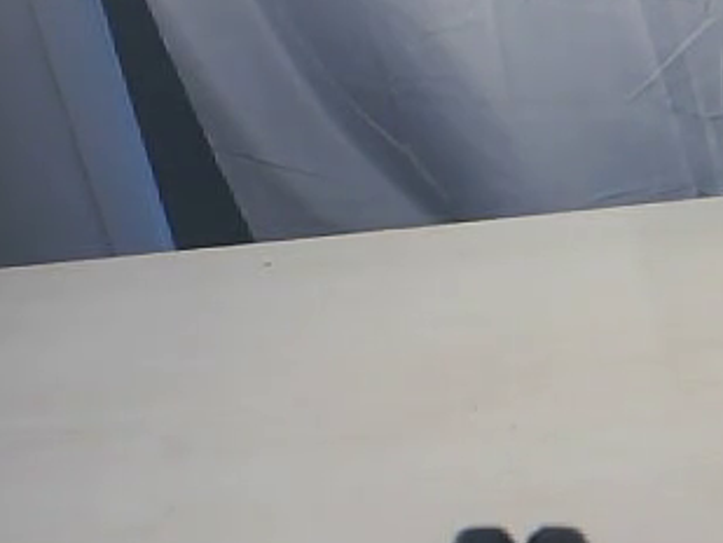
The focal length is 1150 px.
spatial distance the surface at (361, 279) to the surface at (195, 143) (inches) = 16
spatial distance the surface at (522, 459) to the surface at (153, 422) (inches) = 7
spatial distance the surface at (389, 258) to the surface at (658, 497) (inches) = 11
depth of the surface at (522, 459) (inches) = 18
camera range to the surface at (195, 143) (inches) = 40
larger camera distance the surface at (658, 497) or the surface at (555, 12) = surface at (555, 12)
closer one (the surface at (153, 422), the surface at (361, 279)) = surface at (153, 422)
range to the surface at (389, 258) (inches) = 26
